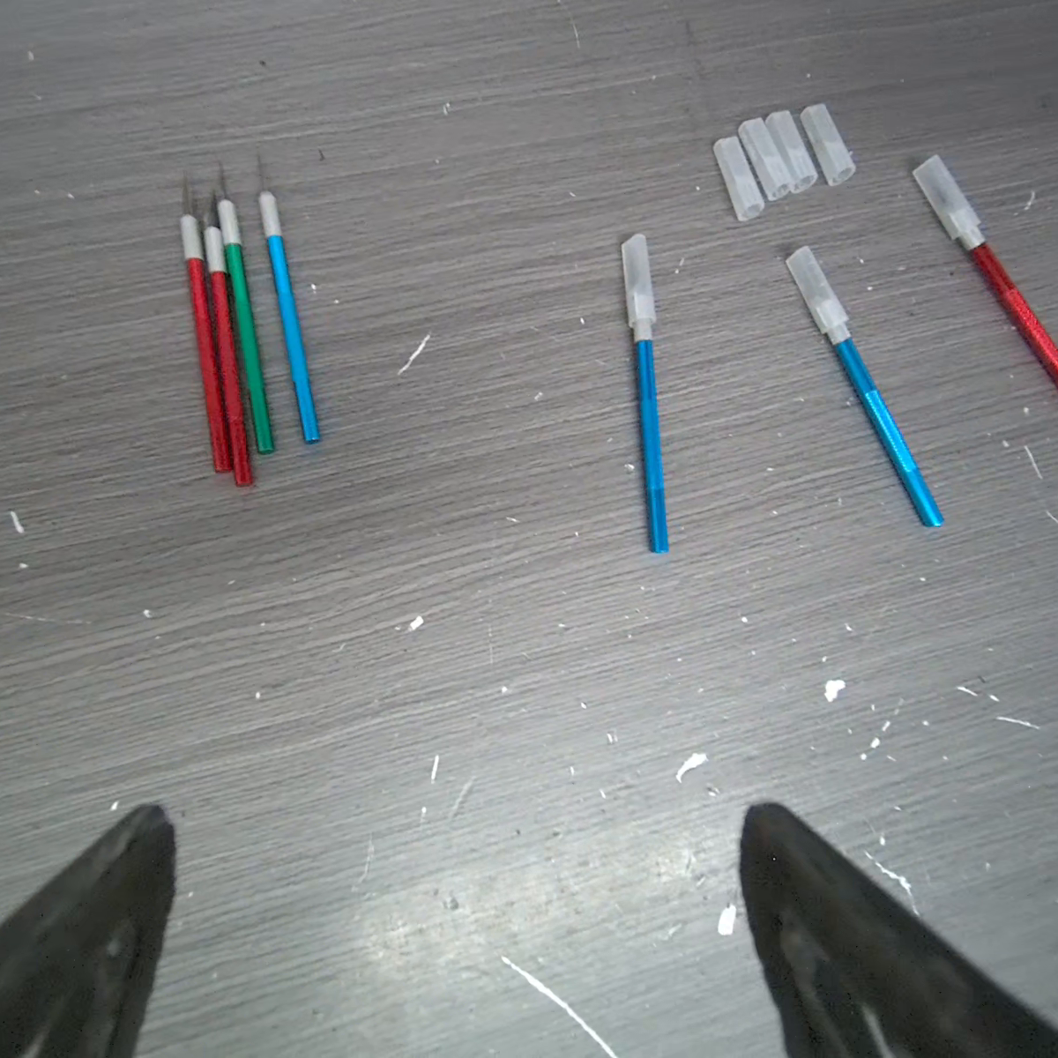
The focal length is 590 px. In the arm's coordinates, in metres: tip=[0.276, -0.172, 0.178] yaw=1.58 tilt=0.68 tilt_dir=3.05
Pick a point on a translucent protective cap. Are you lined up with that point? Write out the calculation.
Translucent protective cap: at (804, 266)
Where the gripper would land, going straight down: (417, 720)
Error right in the image: about 0.189 m
Error up in the image: about 0.200 m
Image right, in the arm's axes = (cos(yaw), sin(yaw)) = (cos(1.58), sin(1.58)) = (-0.009, 1.000)
Image up, in the arm's axes = (-sin(yaw), cos(yaw)) = (-1.000, -0.009)
Move = error right * image right + error up * image up = 0.189 * (-0.009, 1.000) + 0.200 * (-1.000, -0.009) = (-0.202, 0.187) m
New position = tip + move = (0.276, -0.172) + (-0.202, 0.187) = (0.074, 0.015) m
Distance to move = sqrt((-0.202)^2 + 0.187^2) = 0.275 m
Lined up (within 0.02 m)? 0.275 >= 0.02, so no
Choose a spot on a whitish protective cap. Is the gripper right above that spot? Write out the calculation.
Whitish protective cap: at (934, 174)
Where the gripper would land, going straight down: (417, 720)
Error right in the image: about 0.262 m
Error up in the image: about 0.250 m
Image right, in the arm's axes = (cos(yaw), sin(yaw)) = (cos(1.58), sin(1.58)) = (-0.009, 1.000)
Image up, in the arm's axes = (-sin(yaw), cos(yaw)) = (-1.000, -0.009)
Move = error right * image right + error up * image up = 0.262 * (-0.009, 1.000) + 0.250 * (-1.000, -0.009) = (-0.252, 0.260) m
New position = tip + move = (0.276, -0.172) + (-0.252, 0.260) = (0.024, 0.088) m
Distance to move = sqrt((-0.252)^2 + 0.260^2) = 0.362 m
Lined up (within 0.02 m)? 0.362 >= 0.02, so no
